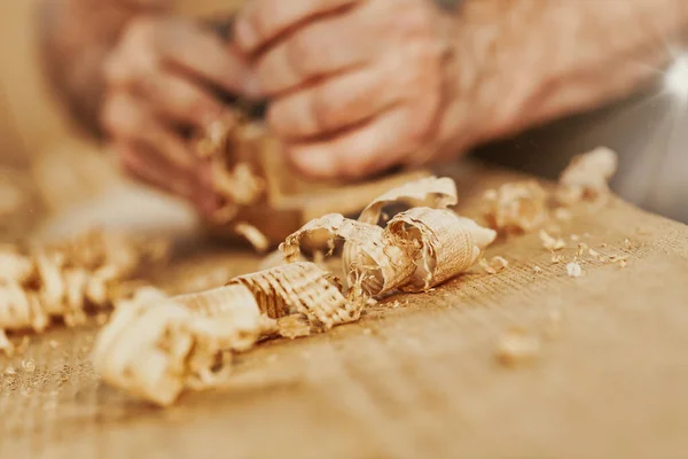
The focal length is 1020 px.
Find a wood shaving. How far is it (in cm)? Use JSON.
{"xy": [283, 297], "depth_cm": 35.4}
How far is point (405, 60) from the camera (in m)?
0.471
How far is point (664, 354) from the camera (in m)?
0.295
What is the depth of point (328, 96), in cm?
47.7
